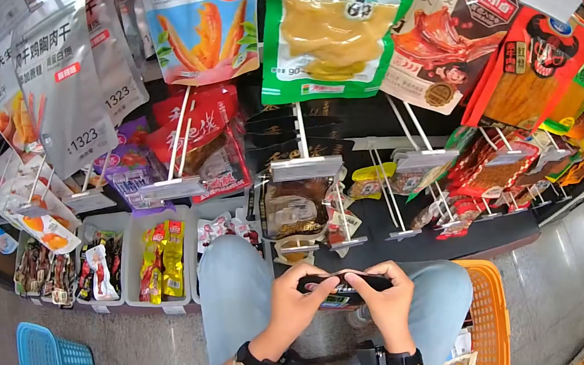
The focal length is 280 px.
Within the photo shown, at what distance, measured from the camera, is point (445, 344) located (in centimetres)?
39.2

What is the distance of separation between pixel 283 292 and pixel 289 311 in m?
0.027

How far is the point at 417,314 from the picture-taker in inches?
17.10

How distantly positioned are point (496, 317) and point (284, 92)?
34.16 inches

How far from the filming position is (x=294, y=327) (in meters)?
0.336

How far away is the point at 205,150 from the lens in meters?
0.464

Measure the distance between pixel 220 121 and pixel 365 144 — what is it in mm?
436

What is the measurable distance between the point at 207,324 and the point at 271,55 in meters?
0.478

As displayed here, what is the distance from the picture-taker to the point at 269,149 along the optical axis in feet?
1.286

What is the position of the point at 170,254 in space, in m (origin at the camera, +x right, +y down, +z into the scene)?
(-0.400, 0.221, 0.810)

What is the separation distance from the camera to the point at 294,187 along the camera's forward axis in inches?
16.62

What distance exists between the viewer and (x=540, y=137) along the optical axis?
423mm

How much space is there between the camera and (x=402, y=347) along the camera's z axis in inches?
12.58

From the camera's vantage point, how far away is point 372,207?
987 mm

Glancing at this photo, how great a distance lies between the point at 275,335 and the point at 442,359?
1.089 ft

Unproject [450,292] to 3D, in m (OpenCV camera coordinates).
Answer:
(0.292, 0.208, 0.425)

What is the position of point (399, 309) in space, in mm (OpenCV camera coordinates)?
(146, 179, 337)
